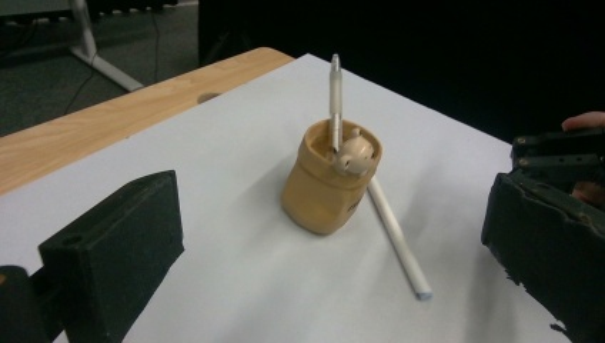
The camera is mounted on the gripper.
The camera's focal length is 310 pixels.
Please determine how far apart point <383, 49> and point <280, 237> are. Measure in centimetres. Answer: 83.3 cm
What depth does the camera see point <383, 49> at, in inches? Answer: 36.8 in
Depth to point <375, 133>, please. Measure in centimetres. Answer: 44.3 cm
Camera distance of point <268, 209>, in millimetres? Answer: 296 mm
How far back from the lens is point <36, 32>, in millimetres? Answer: 1626 mm
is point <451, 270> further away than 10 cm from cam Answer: Yes
